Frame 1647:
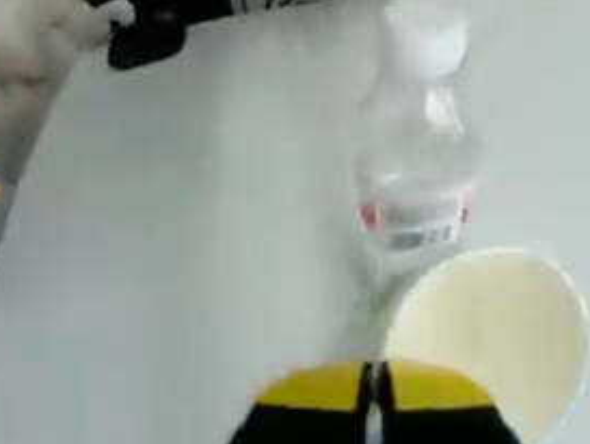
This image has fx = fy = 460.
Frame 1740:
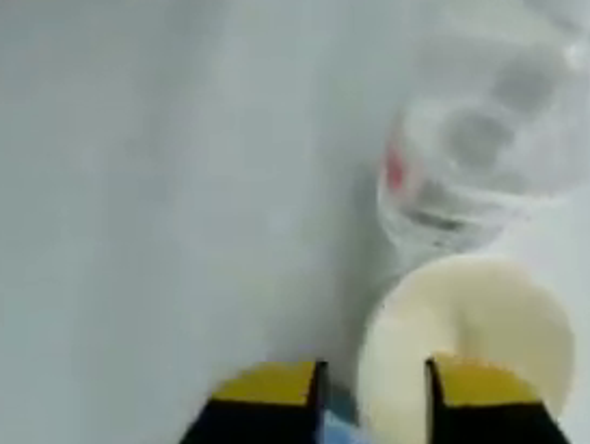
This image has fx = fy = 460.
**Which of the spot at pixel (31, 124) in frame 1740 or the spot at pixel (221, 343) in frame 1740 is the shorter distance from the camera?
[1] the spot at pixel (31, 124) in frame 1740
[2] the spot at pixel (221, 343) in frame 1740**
[2]

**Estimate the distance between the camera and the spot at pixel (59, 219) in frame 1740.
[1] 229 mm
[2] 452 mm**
[1]

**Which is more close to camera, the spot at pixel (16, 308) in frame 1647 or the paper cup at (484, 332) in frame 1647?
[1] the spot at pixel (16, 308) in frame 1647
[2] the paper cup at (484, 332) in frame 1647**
[2]

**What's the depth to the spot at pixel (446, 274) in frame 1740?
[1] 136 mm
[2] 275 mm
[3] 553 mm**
[1]

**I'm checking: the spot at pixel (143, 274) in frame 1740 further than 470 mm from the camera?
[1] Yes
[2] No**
[2]

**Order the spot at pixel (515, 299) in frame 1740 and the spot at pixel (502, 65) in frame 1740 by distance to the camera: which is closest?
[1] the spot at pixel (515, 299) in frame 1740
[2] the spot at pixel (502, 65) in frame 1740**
[2]

